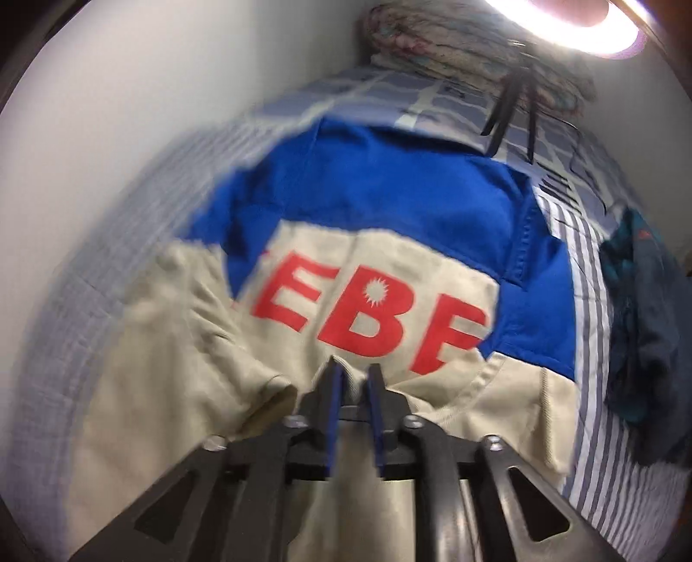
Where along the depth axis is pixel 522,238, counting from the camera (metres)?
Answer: About 0.185m.
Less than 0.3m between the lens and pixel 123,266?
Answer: yes
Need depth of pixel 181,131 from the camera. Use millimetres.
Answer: Close to 304mm.
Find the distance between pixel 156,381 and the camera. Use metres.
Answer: Somewhere near 0.110m.
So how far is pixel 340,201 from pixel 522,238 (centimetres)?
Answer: Best guess: 15.8cm.
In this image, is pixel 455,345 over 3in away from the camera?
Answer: yes
